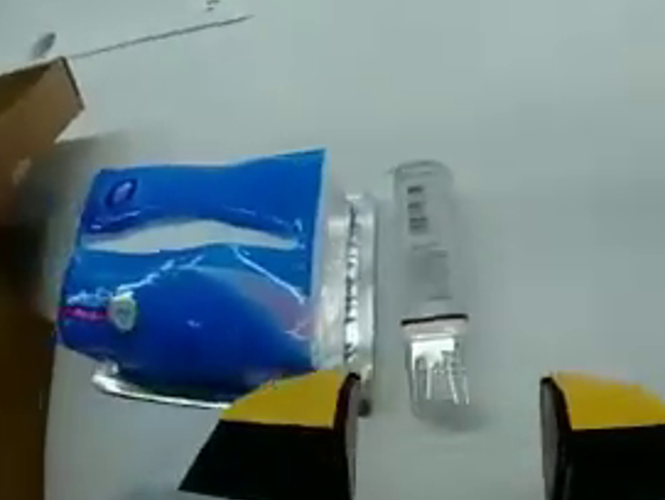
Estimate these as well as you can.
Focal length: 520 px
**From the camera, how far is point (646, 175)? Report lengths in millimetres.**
241 mm

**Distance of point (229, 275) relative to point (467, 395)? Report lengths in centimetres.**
11 cm

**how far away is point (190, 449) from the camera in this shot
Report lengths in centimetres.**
24 cm

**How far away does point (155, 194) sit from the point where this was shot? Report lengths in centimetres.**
24 cm

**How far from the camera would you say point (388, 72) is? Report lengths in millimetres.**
316 mm

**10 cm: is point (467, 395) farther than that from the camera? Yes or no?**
yes

